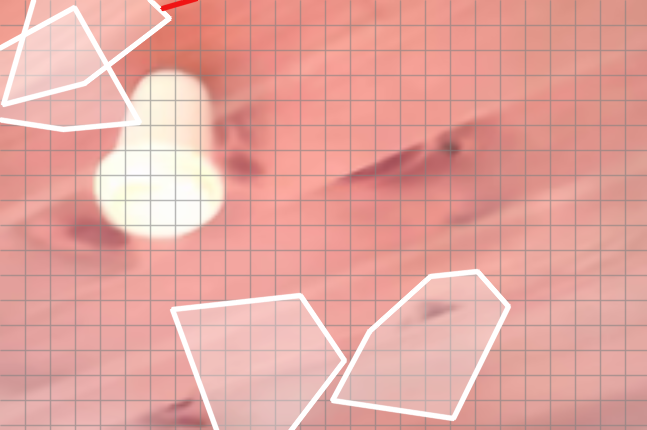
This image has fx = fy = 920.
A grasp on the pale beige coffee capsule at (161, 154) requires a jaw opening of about 3 centimetres.
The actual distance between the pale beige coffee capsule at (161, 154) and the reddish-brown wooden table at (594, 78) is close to 13 centimetres.
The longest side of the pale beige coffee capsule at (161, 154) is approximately 5 centimetres.
